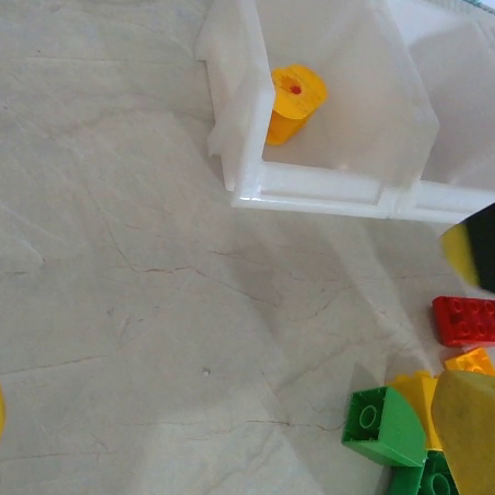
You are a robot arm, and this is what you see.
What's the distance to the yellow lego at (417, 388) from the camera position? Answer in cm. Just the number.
24.4
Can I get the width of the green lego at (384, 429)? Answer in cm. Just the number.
4.1
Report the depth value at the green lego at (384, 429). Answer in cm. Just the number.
22.0
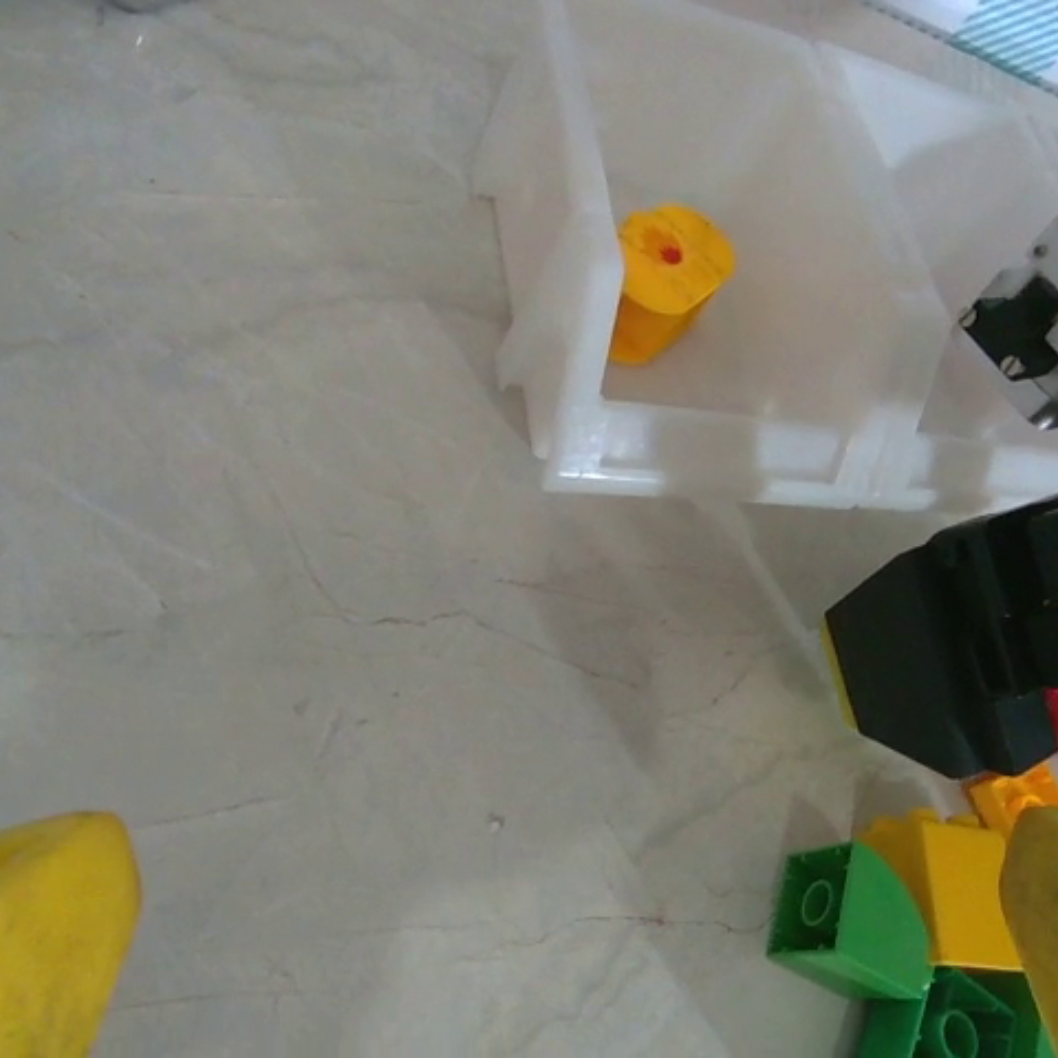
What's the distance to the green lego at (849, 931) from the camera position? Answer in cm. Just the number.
22.5
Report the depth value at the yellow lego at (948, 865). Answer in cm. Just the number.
24.8
